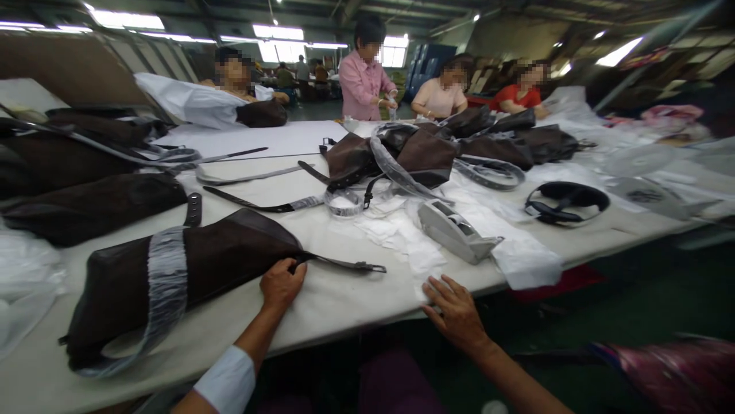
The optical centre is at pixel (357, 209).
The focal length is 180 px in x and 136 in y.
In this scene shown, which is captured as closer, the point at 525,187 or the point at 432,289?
the point at 432,289

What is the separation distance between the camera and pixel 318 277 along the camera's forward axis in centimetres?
39.0

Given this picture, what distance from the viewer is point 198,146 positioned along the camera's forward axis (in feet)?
3.548

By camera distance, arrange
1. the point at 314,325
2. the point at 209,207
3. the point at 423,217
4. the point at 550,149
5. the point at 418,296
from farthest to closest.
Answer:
the point at 550,149
the point at 209,207
the point at 423,217
the point at 418,296
the point at 314,325

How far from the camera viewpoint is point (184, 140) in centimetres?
107.0

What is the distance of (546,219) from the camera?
22.51 inches

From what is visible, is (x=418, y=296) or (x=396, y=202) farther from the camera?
(x=396, y=202)

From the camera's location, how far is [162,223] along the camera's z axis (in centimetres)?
53.3

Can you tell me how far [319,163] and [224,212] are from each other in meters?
0.479

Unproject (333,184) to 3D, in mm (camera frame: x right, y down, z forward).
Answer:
(-85, -118, 637)

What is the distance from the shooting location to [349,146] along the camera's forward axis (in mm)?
693

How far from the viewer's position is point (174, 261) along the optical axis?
0.973ft

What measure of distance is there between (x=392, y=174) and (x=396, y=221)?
7.71 inches

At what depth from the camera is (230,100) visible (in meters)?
1.040

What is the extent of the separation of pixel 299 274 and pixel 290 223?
207 mm

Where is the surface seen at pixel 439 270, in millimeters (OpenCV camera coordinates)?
(191, 189, 417)

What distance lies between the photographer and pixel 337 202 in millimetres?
619

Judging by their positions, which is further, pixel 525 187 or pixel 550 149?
pixel 550 149

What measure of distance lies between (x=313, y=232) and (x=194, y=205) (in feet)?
1.455

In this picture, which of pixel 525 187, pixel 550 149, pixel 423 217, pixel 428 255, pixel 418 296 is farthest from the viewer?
pixel 550 149

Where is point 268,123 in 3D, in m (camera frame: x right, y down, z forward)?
(-0.607, -0.776, 1.227)

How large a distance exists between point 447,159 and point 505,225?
333mm

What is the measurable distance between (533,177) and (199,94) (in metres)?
1.751
